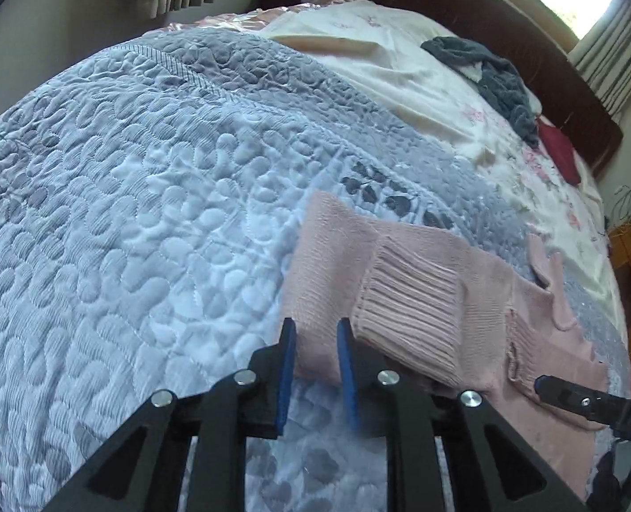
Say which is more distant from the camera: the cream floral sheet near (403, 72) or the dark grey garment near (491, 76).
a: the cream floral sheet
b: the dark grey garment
b
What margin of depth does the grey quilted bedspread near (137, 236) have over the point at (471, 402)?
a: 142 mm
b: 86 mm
b
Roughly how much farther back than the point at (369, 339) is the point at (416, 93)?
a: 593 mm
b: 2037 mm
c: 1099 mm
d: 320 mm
d
